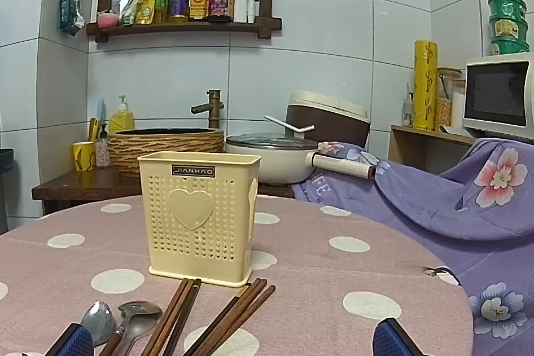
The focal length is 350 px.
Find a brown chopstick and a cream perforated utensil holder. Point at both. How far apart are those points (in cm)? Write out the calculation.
Brown chopstick: pixel (227, 324), depth ≈ 33.7 cm
Cream perforated utensil holder: pixel (199, 197), depth ≈ 39.7 cm
Offset in the image plane ≈ 13.5 cm
Depth offset = 39.7 − 33.7 = 6.0 cm
Straight-line distance = √(offset in the image plane² + depth offset²) = √(13.5² + 6.0²) = 14.8 cm
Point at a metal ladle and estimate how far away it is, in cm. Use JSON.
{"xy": [139, 313], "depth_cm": 34.4}
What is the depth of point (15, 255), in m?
0.48
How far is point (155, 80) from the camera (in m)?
1.28
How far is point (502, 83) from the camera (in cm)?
72.1
